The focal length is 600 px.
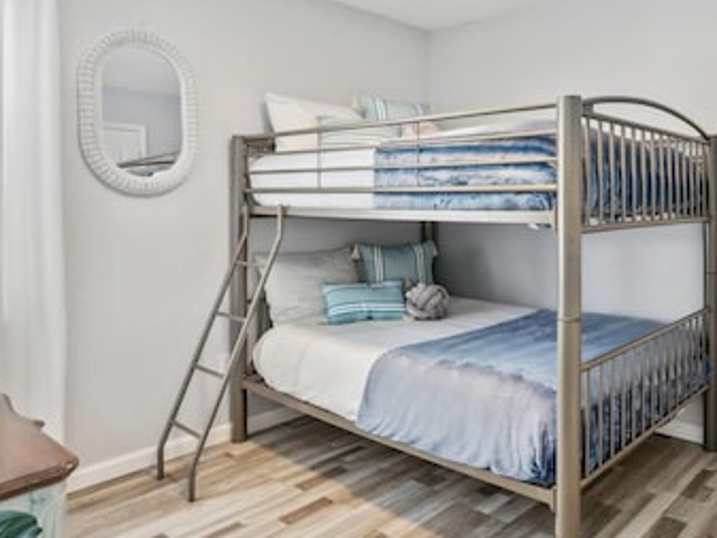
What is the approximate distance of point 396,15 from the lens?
3785 millimetres

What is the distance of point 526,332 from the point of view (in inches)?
111

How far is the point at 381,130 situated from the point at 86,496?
7.23ft

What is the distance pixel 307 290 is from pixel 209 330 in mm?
493

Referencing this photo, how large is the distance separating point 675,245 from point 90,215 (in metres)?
2.79

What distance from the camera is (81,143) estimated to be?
2867 millimetres

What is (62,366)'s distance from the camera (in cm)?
284

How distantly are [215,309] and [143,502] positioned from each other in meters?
0.85

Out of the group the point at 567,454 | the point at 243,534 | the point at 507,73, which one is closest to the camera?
the point at 567,454

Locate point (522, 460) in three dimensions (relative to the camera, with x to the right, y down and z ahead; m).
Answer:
(0.55, 0.63, 2.01)

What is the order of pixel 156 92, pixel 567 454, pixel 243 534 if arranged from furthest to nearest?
pixel 156 92
pixel 243 534
pixel 567 454

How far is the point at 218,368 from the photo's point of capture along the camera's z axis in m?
3.42

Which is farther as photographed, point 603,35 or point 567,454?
point 603,35

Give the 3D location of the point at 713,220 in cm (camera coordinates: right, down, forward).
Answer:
(173, -23, 265)

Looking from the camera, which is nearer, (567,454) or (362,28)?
(567,454)

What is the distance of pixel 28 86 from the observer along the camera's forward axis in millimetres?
2663

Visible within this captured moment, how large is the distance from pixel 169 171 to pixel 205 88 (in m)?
0.46

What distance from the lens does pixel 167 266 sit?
316 cm

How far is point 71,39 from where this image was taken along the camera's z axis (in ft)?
9.16

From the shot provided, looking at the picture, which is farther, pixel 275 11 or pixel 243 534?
pixel 275 11

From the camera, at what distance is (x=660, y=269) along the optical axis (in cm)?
297

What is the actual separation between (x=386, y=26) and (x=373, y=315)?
196cm

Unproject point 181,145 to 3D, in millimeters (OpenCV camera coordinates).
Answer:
(-829, -622, 3140)
